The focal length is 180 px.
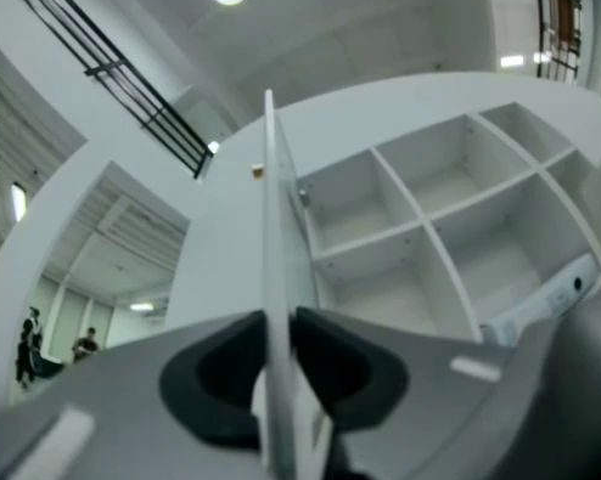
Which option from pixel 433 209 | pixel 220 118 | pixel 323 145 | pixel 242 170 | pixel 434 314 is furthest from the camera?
pixel 220 118

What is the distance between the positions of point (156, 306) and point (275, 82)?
5967mm

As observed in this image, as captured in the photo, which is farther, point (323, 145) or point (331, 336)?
point (323, 145)

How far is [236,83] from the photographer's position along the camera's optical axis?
270.2 centimetres

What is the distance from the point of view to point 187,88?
2100 millimetres

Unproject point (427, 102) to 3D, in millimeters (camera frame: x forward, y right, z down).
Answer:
(857, 829, -827)

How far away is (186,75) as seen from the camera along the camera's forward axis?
1.953 meters

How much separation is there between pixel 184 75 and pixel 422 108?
343.9 cm

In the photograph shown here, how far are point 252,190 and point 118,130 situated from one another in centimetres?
111.5

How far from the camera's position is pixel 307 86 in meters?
3.017

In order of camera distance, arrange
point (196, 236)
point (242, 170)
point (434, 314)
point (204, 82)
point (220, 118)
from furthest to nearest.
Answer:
point (220, 118)
point (204, 82)
point (242, 170)
point (196, 236)
point (434, 314)

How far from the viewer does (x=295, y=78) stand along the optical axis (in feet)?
9.331

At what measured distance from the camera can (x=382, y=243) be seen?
41.6 cm

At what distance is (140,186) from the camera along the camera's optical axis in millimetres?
978

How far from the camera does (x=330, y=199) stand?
71.1 centimetres

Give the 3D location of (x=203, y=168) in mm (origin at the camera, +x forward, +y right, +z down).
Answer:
(1885, -1146, -851)

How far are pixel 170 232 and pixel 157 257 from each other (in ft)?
2.283

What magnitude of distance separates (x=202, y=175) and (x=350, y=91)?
1791 millimetres

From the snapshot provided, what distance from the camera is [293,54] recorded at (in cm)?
244.2

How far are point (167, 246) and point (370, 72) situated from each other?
192.40 inches

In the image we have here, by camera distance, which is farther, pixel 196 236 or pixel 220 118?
pixel 220 118

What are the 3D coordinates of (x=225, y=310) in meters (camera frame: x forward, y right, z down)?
(0.762, -0.328, 0.325)

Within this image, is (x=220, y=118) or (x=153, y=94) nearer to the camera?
(x=153, y=94)
